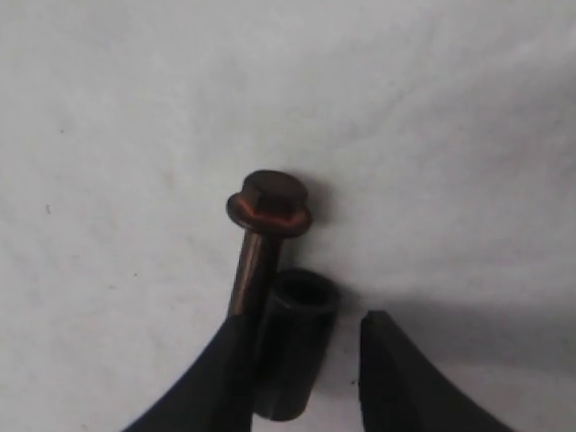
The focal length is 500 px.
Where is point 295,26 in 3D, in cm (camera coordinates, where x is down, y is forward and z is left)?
(-4.6, 12.0, -0.2)

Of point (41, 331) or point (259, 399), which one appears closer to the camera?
point (259, 399)

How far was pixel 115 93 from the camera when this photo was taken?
14.2 centimetres

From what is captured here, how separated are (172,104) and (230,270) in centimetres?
4.8

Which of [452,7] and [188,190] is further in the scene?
[188,190]

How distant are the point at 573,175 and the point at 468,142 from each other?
0.02 m

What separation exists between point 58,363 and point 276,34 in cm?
13.0

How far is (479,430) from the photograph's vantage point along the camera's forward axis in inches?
2.85

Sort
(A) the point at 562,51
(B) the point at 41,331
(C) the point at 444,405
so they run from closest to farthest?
1. (C) the point at 444,405
2. (A) the point at 562,51
3. (B) the point at 41,331

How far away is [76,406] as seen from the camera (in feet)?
0.58

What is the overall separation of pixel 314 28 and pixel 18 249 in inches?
4.75

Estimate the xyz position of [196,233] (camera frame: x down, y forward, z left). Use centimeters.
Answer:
(0.5, 14.4, 2.6)

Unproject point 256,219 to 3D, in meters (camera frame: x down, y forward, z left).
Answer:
(0.001, 0.115, 0.007)

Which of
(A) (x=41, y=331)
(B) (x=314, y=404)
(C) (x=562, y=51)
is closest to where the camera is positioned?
(C) (x=562, y=51)

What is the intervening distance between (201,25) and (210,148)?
0.104 ft

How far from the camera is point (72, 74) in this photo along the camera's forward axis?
146mm

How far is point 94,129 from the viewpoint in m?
0.15

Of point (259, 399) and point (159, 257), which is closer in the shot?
point (259, 399)

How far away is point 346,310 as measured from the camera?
5.23 inches

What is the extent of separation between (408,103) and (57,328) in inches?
5.26

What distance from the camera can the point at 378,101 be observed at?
11.7 centimetres

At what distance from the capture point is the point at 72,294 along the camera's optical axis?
165 mm

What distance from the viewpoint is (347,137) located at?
122 mm
